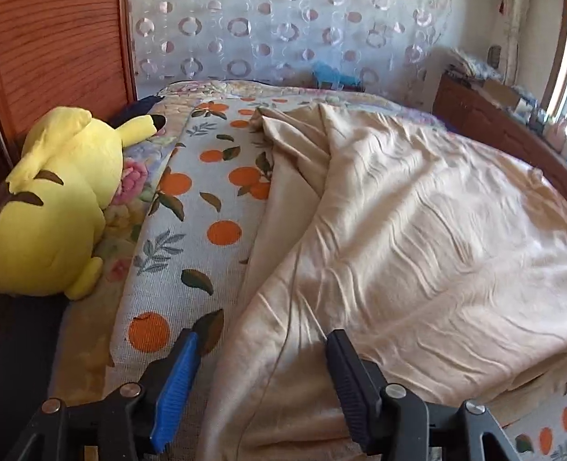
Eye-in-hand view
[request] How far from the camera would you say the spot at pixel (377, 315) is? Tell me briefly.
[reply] Maybe 122 mm.
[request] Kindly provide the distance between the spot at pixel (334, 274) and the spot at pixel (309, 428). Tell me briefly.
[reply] It's about 69 mm.
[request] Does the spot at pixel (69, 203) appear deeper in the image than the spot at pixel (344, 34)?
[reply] No
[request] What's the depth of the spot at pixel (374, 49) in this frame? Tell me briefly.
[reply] Its depth is about 1691 mm.
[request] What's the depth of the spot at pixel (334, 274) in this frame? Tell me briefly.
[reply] Somewhere near 130 mm.
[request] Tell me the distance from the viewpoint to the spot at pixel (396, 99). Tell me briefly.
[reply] 1937 mm or so.
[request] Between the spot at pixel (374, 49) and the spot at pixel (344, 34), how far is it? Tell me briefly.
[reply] 243 mm or so.
